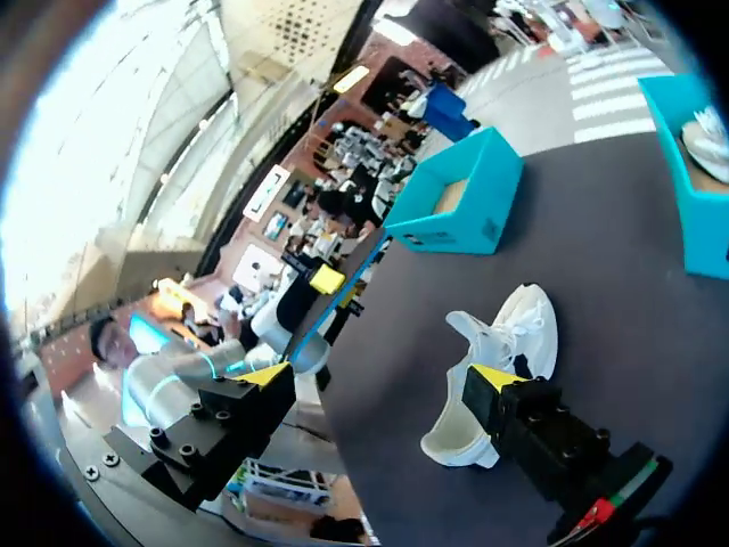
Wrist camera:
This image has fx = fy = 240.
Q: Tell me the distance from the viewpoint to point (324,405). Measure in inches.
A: 30 in
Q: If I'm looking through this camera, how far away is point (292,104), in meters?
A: 5.23 m
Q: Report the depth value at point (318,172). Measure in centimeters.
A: 622 cm
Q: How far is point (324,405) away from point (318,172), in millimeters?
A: 6680 mm
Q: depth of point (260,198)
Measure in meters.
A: 5.97 m
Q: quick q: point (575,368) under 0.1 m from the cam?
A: no
